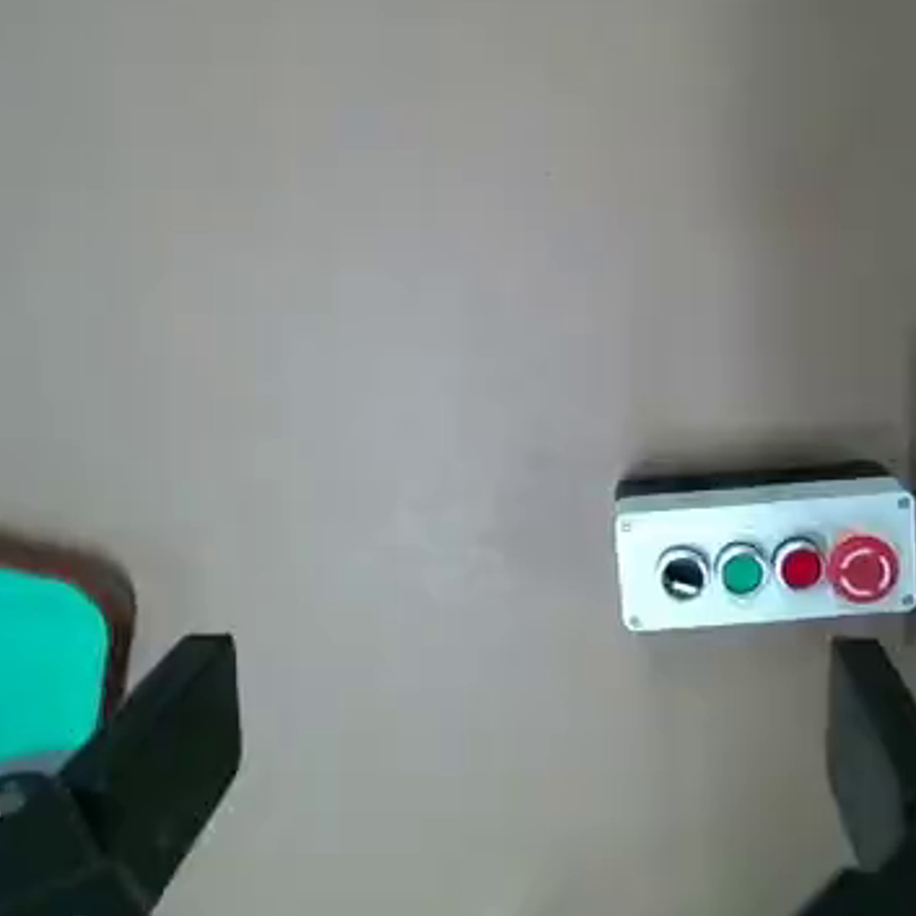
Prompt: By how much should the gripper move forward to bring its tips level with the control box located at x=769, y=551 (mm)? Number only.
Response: 404

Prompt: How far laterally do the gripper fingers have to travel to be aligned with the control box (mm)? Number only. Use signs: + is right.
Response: +101

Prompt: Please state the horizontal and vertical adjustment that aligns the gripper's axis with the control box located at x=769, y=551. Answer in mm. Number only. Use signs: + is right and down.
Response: (+101, +128)

